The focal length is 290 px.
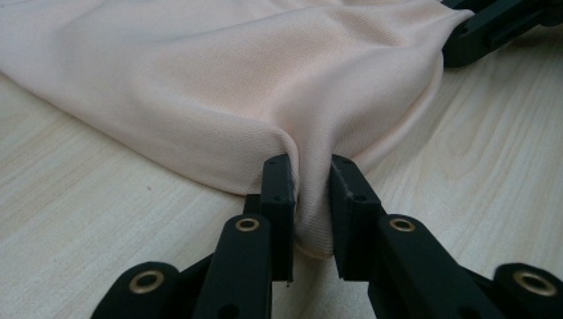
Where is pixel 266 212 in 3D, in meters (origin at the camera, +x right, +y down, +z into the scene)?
(-0.004, 0.013, 0.073)

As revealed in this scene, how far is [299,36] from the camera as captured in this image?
0.125 m

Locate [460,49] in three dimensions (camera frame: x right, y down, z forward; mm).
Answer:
(87, -53, 139)

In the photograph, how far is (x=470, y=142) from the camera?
136 millimetres

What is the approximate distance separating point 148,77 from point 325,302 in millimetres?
104

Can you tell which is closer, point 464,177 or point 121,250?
point 121,250

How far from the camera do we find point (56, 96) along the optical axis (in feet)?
0.397

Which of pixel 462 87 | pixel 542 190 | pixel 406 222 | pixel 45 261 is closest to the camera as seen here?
pixel 406 222

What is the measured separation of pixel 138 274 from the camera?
5.8 cm

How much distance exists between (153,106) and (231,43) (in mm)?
42

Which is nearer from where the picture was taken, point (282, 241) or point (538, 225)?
point (282, 241)

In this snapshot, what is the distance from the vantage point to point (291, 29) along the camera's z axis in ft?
0.406

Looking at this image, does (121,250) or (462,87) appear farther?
(462,87)

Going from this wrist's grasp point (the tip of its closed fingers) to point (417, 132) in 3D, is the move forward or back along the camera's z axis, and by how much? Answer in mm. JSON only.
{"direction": "forward", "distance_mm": 22}

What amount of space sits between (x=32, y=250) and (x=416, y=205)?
14.4 cm

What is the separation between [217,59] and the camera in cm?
11.6

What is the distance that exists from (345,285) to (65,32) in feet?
0.571

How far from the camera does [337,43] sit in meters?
0.130

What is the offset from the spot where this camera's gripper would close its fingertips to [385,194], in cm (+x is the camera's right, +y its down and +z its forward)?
(3.4, 0.7, 0.6)

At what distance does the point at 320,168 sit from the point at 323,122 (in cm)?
1.6

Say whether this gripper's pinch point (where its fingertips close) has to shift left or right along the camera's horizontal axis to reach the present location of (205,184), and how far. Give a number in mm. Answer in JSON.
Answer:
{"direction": "left", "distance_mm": 37}

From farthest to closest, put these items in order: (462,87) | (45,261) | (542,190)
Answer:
(462,87) > (542,190) > (45,261)

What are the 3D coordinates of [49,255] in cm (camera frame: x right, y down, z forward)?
(-8.1, 3.4, 10.0)

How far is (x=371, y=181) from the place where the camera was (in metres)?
0.112

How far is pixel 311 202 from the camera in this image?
9.0 cm

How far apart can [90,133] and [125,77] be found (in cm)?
3.0

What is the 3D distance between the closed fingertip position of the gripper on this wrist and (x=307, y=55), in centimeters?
5.5
